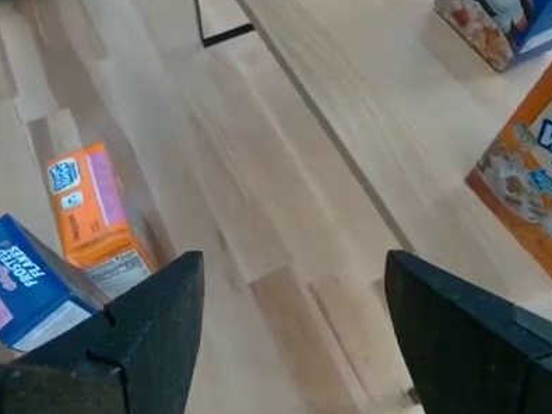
The surface at <9, 157> lies at a distance from the surface at <161, 323> of about 43 centimeters.
The depth of the surface at <9, 157> is 43 centimeters.
The surface at <365, 55> appears at a camera distance of 30 centimeters.
The surface at <505, 312> lies at roughly 7 centimeters from the camera.
A straight line from the surface at <365, 55> to the surface at <505, 312> would be 25 centimeters long.
